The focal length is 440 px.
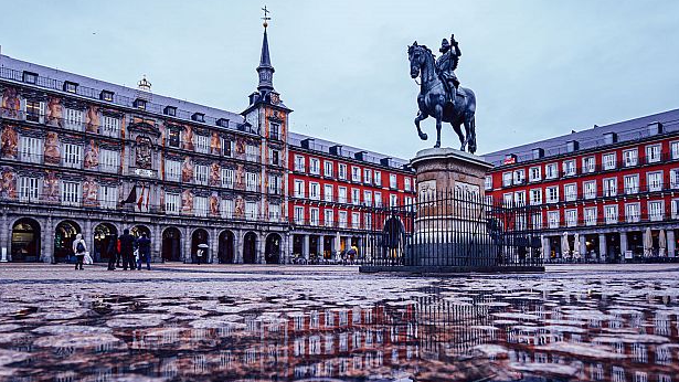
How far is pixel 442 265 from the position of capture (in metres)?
8.35

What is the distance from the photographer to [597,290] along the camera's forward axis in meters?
3.55

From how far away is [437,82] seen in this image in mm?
10181

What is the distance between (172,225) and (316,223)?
1220 centimetres

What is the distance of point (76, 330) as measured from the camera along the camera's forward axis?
1373 millimetres

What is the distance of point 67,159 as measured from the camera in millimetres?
25633

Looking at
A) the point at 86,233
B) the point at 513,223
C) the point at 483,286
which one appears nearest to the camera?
the point at 483,286

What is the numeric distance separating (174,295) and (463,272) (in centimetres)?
590

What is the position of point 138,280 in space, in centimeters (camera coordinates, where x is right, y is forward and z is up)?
(-237, 502, -106)

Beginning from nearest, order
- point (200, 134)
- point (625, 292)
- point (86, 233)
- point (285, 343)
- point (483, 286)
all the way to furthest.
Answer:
point (285, 343) → point (625, 292) → point (483, 286) → point (86, 233) → point (200, 134)

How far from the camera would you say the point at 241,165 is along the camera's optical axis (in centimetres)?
3293

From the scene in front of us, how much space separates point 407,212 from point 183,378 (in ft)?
29.9

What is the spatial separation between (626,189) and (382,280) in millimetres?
37405

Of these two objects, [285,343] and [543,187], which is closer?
[285,343]

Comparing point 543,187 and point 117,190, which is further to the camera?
point 543,187

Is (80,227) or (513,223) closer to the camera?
(513,223)

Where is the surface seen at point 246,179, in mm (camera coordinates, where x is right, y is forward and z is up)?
(-7104, 33261, 880)

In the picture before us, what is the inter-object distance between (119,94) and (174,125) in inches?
193

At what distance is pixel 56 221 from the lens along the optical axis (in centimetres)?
2425

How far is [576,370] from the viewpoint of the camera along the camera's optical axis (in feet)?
3.07

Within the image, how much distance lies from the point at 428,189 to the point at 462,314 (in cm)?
776

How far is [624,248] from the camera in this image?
113 feet

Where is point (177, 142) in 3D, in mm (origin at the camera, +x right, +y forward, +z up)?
(-11331, 30179, 3346)
